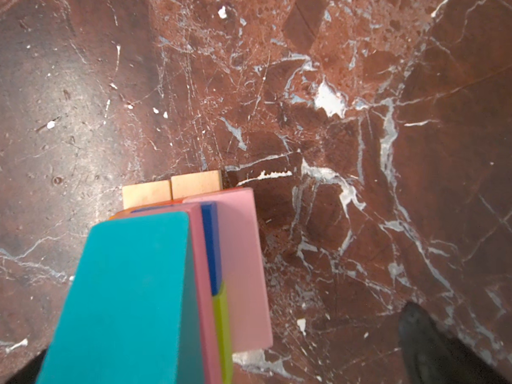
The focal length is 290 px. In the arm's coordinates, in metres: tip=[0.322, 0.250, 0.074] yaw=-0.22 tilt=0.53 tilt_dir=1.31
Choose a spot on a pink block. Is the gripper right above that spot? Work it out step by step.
Pink block: pixel (243, 268)
Where the gripper would land: (249, 286)
Gap right in the image ≈ -0.003 m
Gap up in the image ≈ 0.007 m
Image right, in the arm's axes = (cos(yaw), sin(yaw)) = (cos(-0.22), sin(-0.22)) = (0.976, -0.218)
Image up, in the arm's axes = (-sin(yaw), cos(yaw)) = (0.218, 0.976)
Move = gap right × image right + gap up × image up = -0.003 × (0.976, -0.218) + 0.007 × (0.218, 0.976) = (-0.001, 0.007) m
Goal = tip + move = (0.322, 0.250) + (-0.001, 0.007) = (0.321, 0.257) m
Length of the move = √((-0.001)² + 0.007²) = 0.007 m
Lined up (within 0.02 m)? 0.007 < 0.02, so yes
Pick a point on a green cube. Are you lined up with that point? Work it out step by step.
Green cube: pixel (222, 334)
Where the gripper would land: (249, 286)
Gap right in the image ≈ -0.010 m
Gap up in the image ≈ -0.010 m
Image right, in the arm's axes = (cos(yaw), sin(yaw)) = (cos(-0.22), sin(-0.22)) = (0.976, -0.218)
Image up, in the arm's axes = (-sin(yaw), cos(yaw)) = (0.218, 0.976)
Move = gap right × image right + gap up × image up = -0.010 × (0.976, -0.218) + (-0.010) × (0.218, 0.976) = (-0.012, -0.008) m
Goal = tip + move = (0.322, 0.250) + (-0.012, -0.008) = (0.310, 0.242) m
Length of the move = √((-0.012)² + (-0.008)²) = 0.014 m
Lined up (within 0.02 m)? 0.014 < 0.02, so yes
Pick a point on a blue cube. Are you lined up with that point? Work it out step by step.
Blue cube: pixel (211, 242)
Where the gripper would land: (249, 286)
Gap right in the image ≈ -0.015 m
Gap up in the image ≈ 0.019 m
Image right, in the arm's axes = (cos(yaw), sin(yaw)) = (cos(-0.22), sin(-0.22)) = (0.976, -0.218)
Image up, in the arm's axes = (-sin(yaw), cos(yaw)) = (0.218, 0.976)
Move = gap right × image right + gap up × image up = -0.015 × (0.976, -0.218) + 0.019 × (0.218, 0.976) = (-0.010, 0.022) m
Goal = tip + move = (0.322, 0.250) + (-0.010, 0.022) = (0.312, 0.272) m
Length of the move = √((-0.010)² + 0.022²) = 0.024 m
Lined up (within 0.02 m)? 0.024 ≥ 0.02, so no
